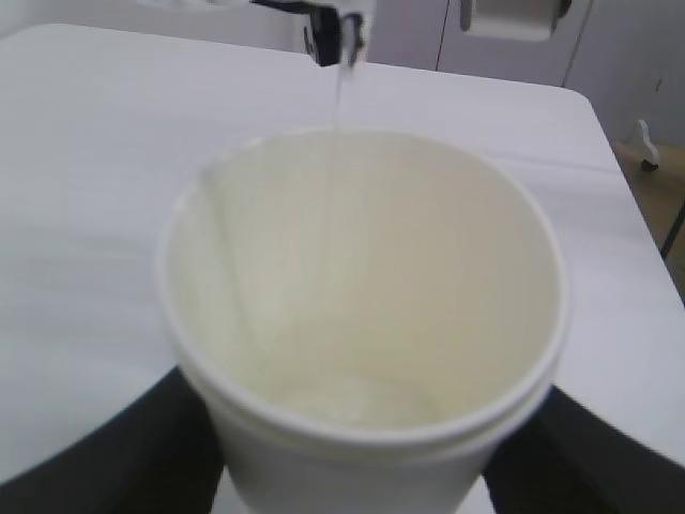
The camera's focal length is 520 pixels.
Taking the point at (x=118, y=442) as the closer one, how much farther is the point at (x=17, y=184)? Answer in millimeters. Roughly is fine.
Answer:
Approx. 245 mm
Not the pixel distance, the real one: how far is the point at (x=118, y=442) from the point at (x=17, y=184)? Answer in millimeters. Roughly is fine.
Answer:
Approx. 302 mm
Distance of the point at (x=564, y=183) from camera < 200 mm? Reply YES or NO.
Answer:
NO
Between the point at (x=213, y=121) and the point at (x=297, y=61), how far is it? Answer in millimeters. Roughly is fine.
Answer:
Approx. 156 mm
